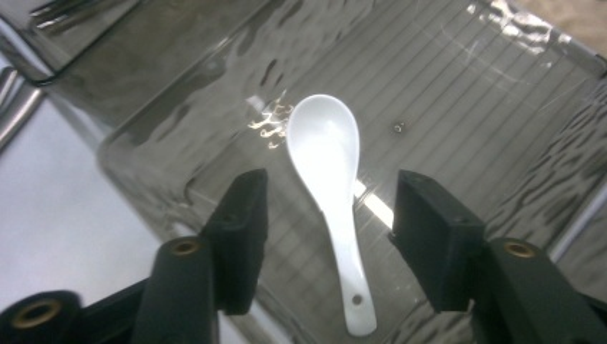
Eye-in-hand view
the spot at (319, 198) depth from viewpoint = 18 cm
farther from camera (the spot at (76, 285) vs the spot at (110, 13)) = the spot at (110, 13)
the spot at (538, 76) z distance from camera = 20 cm
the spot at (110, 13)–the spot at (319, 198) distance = 22 cm
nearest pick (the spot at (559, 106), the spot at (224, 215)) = the spot at (224, 215)
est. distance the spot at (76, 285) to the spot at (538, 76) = 32 cm
